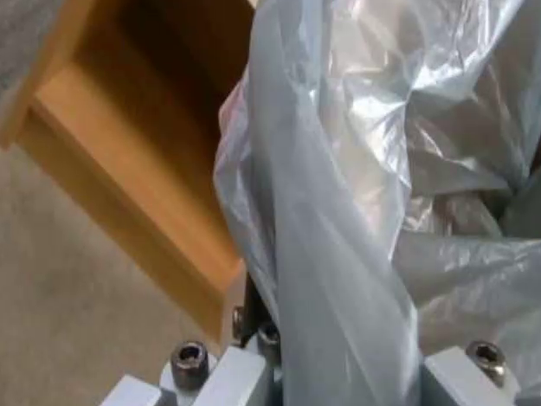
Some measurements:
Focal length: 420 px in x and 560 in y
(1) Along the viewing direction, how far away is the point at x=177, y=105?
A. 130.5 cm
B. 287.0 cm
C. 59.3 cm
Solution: C
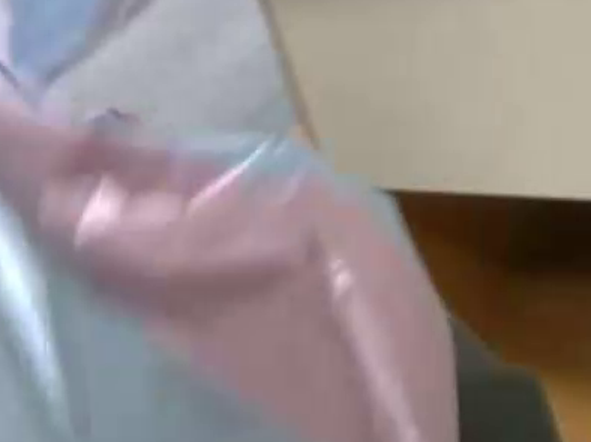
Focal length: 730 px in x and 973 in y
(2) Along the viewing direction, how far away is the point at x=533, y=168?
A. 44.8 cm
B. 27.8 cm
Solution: A
